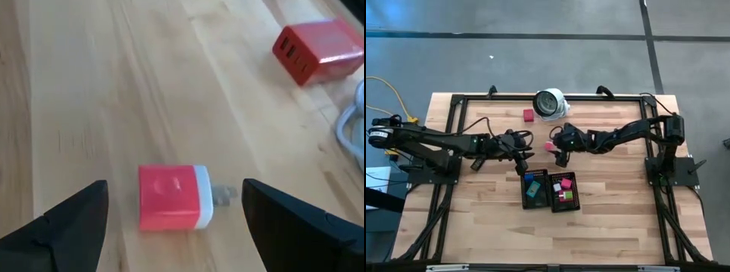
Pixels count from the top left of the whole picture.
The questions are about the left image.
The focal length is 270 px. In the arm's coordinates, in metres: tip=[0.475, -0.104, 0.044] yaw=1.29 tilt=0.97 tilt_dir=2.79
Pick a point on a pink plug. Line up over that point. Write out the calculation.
Pink plug: pixel (173, 197)
Spot straight below the gripper: (175, 202)
Error right in the image ~ -0.001 m
Error up in the image ~ 0.002 m
Image right, in the arm's axes = (cos(yaw), sin(yaw)) = (cos(1.29), sin(1.29)) = (0.277, 0.961)
Image up, in the arm's axes = (-sin(yaw), cos(yaw)) = (-0.961, 0.277)
Move = error right * image right + error up * image up = -0.001 * (0.277, 0.961) + 0.002 * (-0.961, 0.277) = (-0.002, 0.000) m
Target = tip + move = (0.475, -0.104) + (-0.002, 0.000) = (0.473, -0.104) m
Length of the move = sqrt((-0.002)**2 + 0.000**2) = 0.002 m
Lined up before the move (within 0.02 m)? 0.002 < 0.02, so yes
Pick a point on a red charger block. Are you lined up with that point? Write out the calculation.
Red charger block: pixel (320, 50)
Spot straight below the gripper: (175, 202)
Error right in the image ~ 0.114 m
Error up in the image ~ 0.122 m
Image right, in the arm's axes = (cos(yaw), sin(yaw)) = (cos(1.29), sin(1.29)) = (0.277, 0.961)
Image up, in the arm's axes = (-sin(yaw), cos(yaw)) = (-0.961, 0.277)
Move = error right * image right + error up * image up = 0.114 * (0.277, 0.961) + 0.122 * (-0.961, 0.277) = (-0.086, 0.143) m
Target = tip + move = (0.475, -0.104) + (-0.086, 0.143) = (0.389, 0.039) m
Length of the move = sqrt((-0.086)**2 + 0.143**2) = 0.167 m
Lined up (within 0.02 m)? 0.167 >= 0.02, so no
